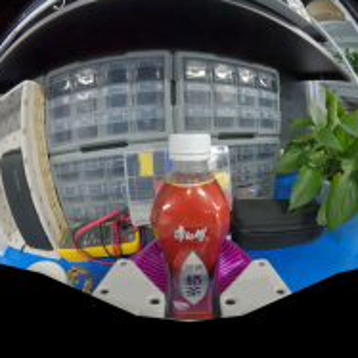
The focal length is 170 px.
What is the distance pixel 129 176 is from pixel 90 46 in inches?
13.33

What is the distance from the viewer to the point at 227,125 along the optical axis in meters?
0.337

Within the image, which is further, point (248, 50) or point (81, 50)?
point (248, 50)

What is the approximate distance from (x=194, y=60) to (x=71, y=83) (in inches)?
10.08

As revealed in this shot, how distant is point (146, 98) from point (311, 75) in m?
0.629

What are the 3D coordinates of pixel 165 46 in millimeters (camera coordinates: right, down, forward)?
(-42, -341, 333)

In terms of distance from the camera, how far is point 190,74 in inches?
11.18

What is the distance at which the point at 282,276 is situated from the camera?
0.664 feet

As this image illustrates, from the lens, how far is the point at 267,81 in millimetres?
317

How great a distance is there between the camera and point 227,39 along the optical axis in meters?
0.281

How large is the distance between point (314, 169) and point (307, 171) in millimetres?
28

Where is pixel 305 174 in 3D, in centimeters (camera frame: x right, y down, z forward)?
(22.5, -0.3, 23.7)

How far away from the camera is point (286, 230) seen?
23.9 centimetres

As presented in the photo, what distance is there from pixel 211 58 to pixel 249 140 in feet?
0.682

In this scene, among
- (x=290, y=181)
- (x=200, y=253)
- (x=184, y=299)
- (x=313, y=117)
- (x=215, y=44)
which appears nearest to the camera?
(x=200, y=253)

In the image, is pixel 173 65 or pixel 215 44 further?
pixel 215 44

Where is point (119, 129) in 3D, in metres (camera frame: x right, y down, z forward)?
(-0.115, -0.093, 0.296)

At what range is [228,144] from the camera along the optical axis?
0.349 metres

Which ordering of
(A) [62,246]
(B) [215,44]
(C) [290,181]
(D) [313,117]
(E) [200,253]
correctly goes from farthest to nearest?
(C) [290,181], (B) [215,44], (A) [62,246], (D) [313,117], (E) [200,253]

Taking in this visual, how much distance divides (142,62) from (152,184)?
0.777ft

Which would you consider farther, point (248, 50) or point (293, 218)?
point (248, 50)

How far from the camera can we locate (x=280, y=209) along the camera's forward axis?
0.277 meters

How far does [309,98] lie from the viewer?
1.772 feet
